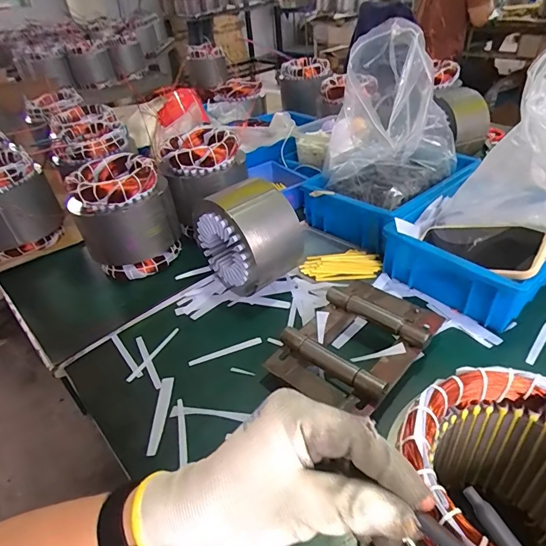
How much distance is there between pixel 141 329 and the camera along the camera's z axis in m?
0.57

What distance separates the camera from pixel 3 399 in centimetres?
149.1

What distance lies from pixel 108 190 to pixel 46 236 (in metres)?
0.28

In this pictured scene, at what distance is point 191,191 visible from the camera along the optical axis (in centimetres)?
67.1

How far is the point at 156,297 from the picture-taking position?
61.7cm

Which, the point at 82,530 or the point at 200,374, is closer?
the point at 82,530

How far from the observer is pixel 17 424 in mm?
1377

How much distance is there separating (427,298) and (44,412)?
1.39 m

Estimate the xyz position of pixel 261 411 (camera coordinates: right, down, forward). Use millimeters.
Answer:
(-6, 74, 213)

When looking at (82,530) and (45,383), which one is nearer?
(82,530)

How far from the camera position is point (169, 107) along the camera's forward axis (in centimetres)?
94.7

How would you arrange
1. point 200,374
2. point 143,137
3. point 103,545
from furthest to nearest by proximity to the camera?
point 143,137, point 200,374, point 103,545

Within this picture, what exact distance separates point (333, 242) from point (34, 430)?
127.8 cm

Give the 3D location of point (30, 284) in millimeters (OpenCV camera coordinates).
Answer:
(-415, 20, 678)

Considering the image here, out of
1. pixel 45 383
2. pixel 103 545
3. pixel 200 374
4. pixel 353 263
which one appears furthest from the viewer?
pixel 45 383

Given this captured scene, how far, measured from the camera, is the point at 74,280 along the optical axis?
66.2 centimetres

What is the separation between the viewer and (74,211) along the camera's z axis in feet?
1.99

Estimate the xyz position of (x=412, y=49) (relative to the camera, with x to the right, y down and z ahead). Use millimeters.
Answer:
(199, -317, 564)

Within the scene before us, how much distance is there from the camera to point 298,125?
2.822 feet

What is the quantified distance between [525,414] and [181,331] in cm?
42.1

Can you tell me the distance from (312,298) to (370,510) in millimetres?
411

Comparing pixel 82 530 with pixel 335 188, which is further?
pixel 335 188

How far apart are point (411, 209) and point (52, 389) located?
143.9 centimetres
